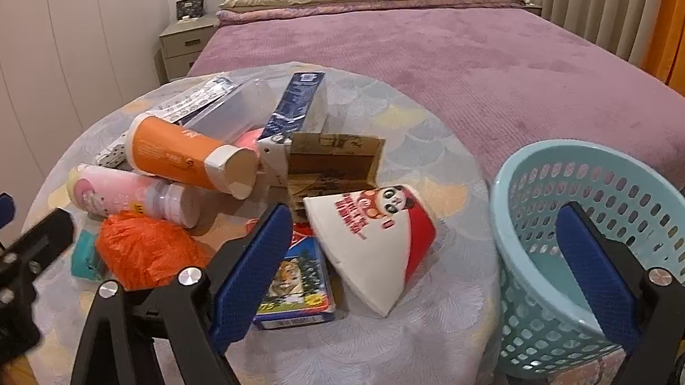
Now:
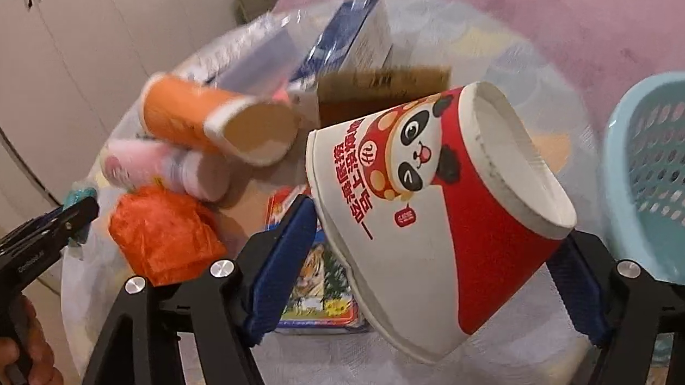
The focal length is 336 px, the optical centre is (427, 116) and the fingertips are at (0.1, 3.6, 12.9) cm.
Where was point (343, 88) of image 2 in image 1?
[311, 145]
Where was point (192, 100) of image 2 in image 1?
[186, 140]
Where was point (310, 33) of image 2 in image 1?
[264, 97]
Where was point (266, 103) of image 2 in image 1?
[246, 150]
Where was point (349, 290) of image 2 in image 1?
[322, 287]
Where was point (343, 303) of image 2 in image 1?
[319, 296]
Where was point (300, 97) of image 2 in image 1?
[269, 148]
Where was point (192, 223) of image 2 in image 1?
[185, 241]
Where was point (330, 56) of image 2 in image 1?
[290, 119]
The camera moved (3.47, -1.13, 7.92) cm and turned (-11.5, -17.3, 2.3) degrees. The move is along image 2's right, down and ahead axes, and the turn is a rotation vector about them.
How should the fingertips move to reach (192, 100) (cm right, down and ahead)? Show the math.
In image 1: (186, 140)
Lens distortion: large, but it has little effect on this depth
Corrected for the turn = (186, 140) rotated by (11.5, 17.3, -2.3) degrees = (315, 80)
Shift in x = 315 - 192 = 123 px
Pixels from centre = 315 - 427 = -112 px
Depth = (focal length * move right - pixels from centre * move ahead) / shift = (336 * 3.47 - (-112) * 7.92) / 123 = (1165.92 - (-887.04)) / 123 = 2052.96 / 123 = 16.7 cm
Right of the camera: about -14.3 cm
Down from the camera: about -1.0 cm
From the fingertips = (right, down, depth) - fingertips = (-14.3, -1.0, 16.7) - (0.1, 3.6, 12.9) = (-14.4, -4.6, 3.8) cm
Between the fingers? no
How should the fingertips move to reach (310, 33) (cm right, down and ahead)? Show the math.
In image 1: (264, 97)
Lens distortion: too large to triangulate
Depth: about 29.7 cm
Right of the camera: about -11.0 cm
Down from the camera: about -7.9 cm
From the fingertips = (right, down, depth) - fingertips = (-11.0, -7.9, 29.7) - (0.1, 3.6, 12.9) = (-11.1, -11.5, 16.8) cm
Between the fingers? no
